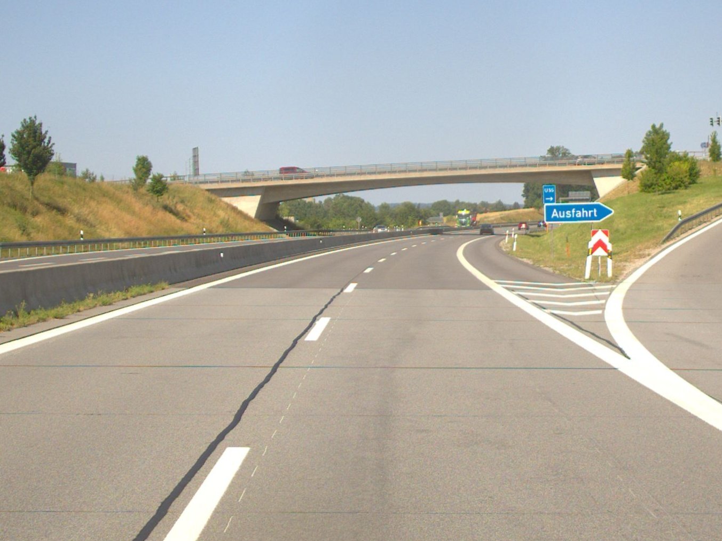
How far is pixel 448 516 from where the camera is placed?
31.4ft

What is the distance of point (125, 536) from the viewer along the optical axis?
891 cm

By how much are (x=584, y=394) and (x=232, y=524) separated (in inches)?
298

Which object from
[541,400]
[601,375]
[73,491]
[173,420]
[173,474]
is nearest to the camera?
[73,491]

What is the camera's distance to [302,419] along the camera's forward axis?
14.2m

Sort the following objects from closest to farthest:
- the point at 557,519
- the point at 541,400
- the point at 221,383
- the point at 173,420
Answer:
the point at 557,519
the point at 173,420
the point at 541,400
the point at 221,383

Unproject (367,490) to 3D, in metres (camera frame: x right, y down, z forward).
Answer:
(0.04, 1.26, 10.57)

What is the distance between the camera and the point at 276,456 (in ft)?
39.0

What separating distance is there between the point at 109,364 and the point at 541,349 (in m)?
5.61

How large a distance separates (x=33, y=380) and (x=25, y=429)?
4.05 m

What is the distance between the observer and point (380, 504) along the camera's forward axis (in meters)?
9.93

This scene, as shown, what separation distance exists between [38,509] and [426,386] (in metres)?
7.75

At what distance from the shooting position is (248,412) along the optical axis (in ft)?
48.3

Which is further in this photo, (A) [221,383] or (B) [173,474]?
(A) [221,383]

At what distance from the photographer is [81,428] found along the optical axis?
44.5ft

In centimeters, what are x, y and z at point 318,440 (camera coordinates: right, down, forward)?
(-29, 118, 1276)

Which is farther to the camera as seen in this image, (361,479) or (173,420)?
(173,420)

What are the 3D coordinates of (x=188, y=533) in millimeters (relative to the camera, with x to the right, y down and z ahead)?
(-847, 1285, 9056)

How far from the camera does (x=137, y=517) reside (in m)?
9.48

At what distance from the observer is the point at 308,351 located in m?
21.6

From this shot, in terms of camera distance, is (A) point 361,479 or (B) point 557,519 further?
(A) point 361,479

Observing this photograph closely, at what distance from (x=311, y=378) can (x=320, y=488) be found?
7.48 meters

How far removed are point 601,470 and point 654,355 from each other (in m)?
10.2
